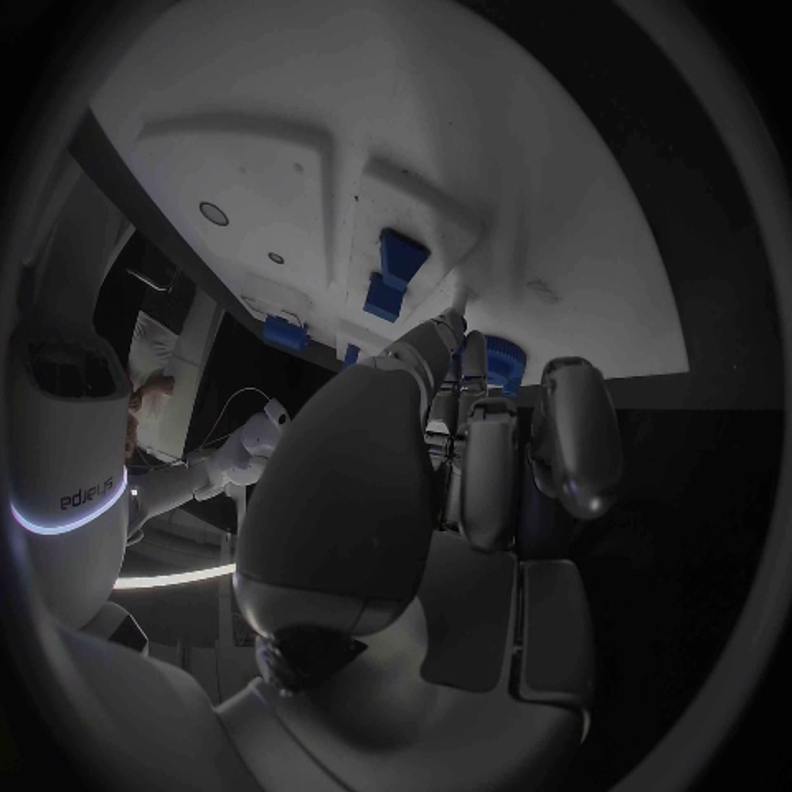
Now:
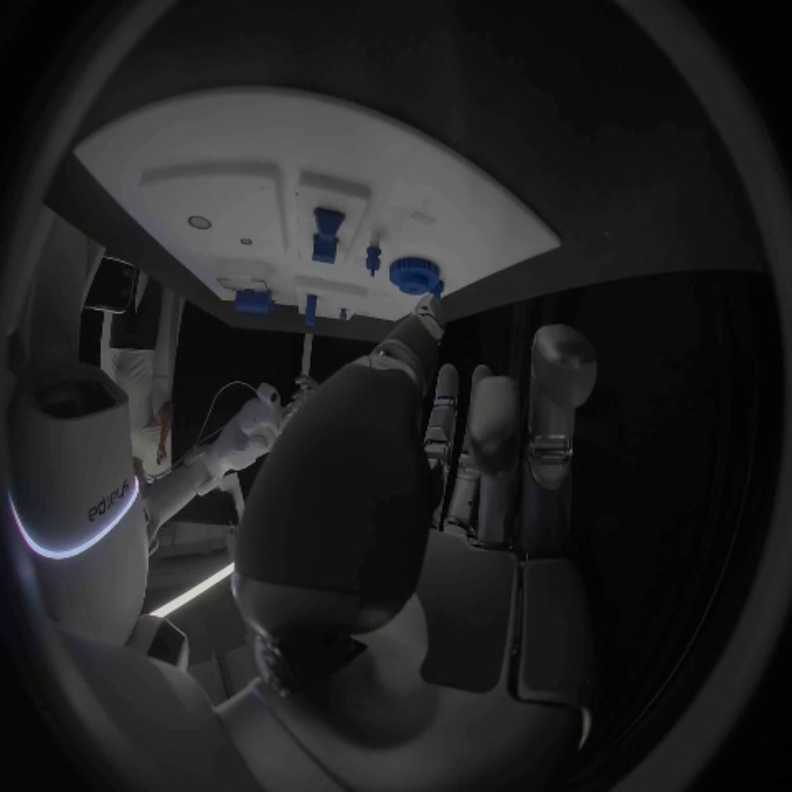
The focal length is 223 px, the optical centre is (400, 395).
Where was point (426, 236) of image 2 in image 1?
[534, 318]
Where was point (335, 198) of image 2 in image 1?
[424, 219]
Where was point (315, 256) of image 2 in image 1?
[369, 305]
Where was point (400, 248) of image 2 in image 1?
[489, 324]
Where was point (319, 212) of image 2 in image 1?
[389, 236]
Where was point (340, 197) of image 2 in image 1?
[434, 218]
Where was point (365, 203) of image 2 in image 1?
[472, 242]
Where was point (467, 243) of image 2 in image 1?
[584, 341]
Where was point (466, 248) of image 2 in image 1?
[578, 346]
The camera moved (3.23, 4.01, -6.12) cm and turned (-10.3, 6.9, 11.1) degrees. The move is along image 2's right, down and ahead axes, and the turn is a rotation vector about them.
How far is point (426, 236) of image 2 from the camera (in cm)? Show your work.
In image 1: (534, 318)
Lens distortion: too large to triangulate
Depth by eye ~ 17.6 cm
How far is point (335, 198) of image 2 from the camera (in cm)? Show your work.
In image 1: (424, 219)
Lens distortion: too large to triangulate
Depth by eye ~ 12.5 cm
